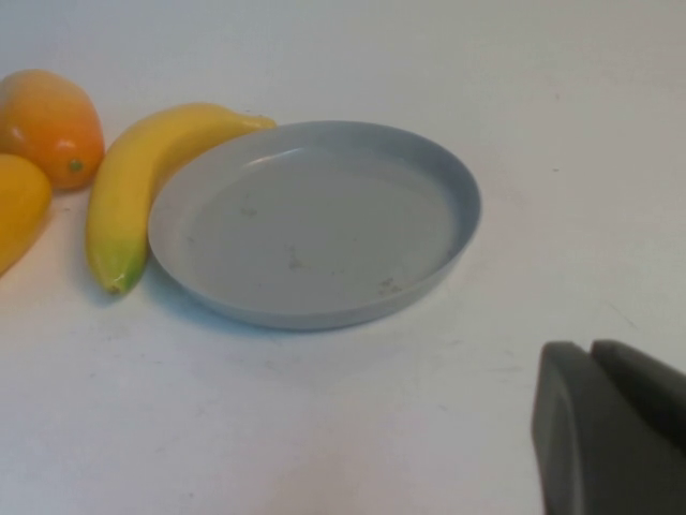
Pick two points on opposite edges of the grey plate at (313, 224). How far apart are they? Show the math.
Physical size ≈ 17.8 cm
Edge pixels: (149, 225), (476, 225)
Size in pixels = 476 − 149 = 327 px
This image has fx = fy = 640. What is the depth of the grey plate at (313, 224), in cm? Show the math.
Distance = focal length × physical size / size in pixels = 640 × 17.8 / 327 = 34.8 cm
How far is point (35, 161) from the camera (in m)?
0.389
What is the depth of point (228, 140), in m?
0.431
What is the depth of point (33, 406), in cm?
28.2
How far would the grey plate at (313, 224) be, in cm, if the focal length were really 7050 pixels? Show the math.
Distance = focal length × physical size / size in pixels = 7050 × 17.8 / 327 = 383.8 cm
